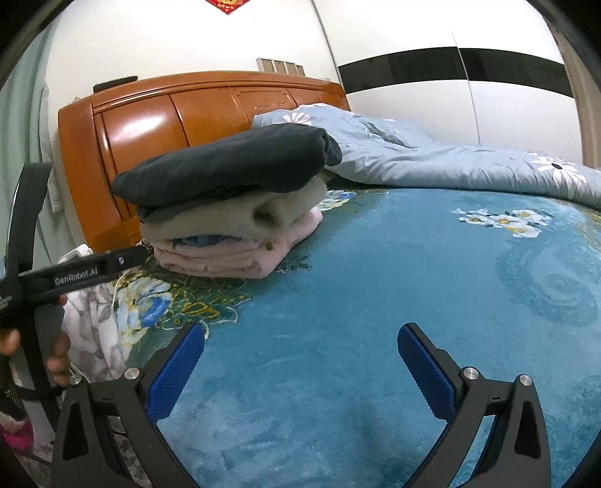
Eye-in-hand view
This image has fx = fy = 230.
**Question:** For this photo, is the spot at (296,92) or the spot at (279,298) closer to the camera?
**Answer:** From the camera's viewpoint, the closer of the spot at (296,92) and the spot at (279,298) is the spot at (279,298).

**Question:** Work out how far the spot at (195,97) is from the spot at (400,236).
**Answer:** Taking depth into account, the spot at (195,97) and the spot at (400,236) are 0.813 meters apart.

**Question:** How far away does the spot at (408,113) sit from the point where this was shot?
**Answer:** The spot at (408,113) lies at roughly 1.351 meters from the camera.

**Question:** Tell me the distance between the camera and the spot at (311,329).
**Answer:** The camera's distance to the spot at (311,329) comes out to 0.203 meters.

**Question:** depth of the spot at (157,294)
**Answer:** Measured from the camera, the spot at (157,294) is 0.315 meters away.

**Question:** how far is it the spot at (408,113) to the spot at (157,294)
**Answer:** The actual distance between the spot at (408,113) and the spot at (157,294) is close to 1.876 meters.

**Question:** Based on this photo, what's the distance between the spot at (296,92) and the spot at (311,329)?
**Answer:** From the spot at (296,92) to the spot at (311,329) it is 1.229 meters.

